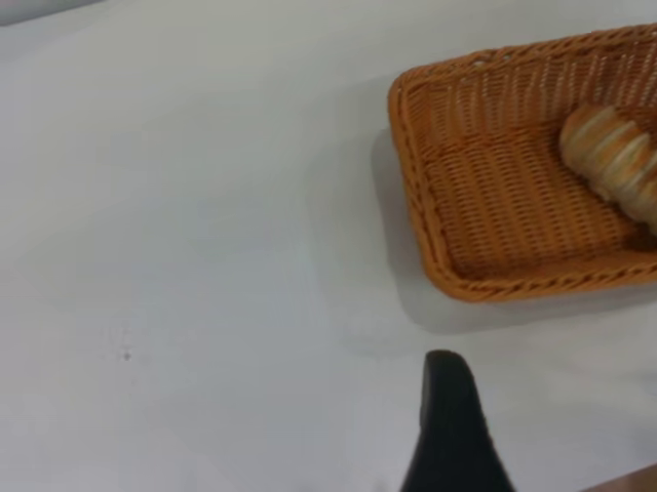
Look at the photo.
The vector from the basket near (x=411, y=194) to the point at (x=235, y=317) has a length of 18.1 cm.
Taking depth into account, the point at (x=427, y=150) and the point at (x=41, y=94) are 36.8 cm apart.
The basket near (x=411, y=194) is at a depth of 46.2 cm.
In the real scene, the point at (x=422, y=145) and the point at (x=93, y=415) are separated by 35.3 cm, point to point.
